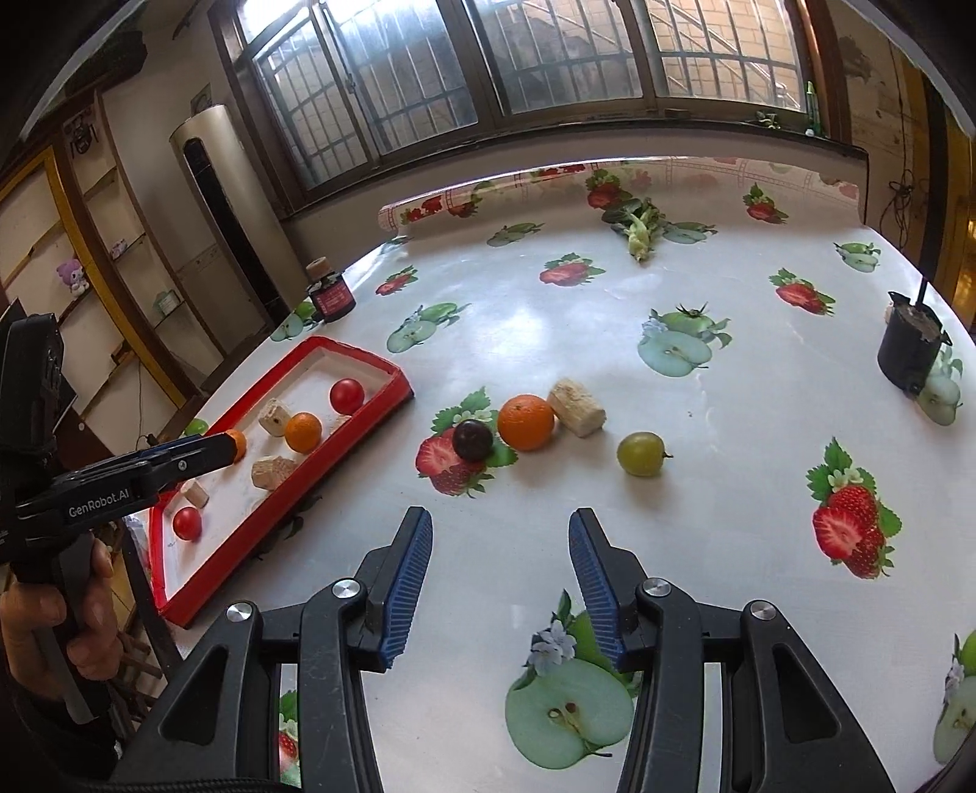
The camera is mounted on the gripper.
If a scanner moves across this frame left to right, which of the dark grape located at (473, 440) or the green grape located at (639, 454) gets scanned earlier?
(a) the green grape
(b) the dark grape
b

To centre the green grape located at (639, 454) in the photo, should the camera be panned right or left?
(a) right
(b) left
a

